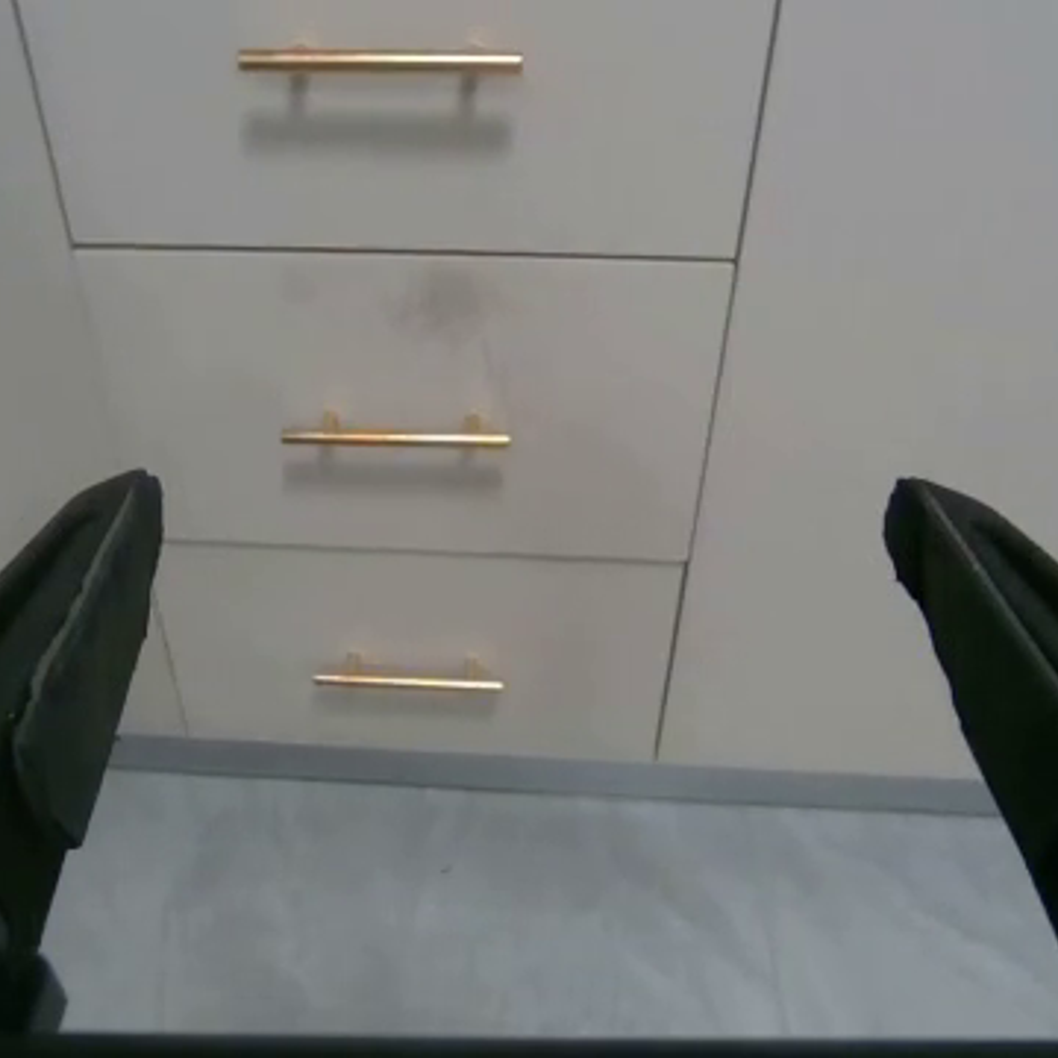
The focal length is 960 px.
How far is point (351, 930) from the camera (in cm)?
77.5
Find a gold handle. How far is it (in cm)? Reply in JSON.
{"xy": [342, 439], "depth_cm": 64.7}
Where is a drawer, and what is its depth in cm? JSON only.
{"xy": [577, 157], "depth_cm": 53.2}
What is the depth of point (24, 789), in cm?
8.6
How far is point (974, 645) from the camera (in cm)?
10.6
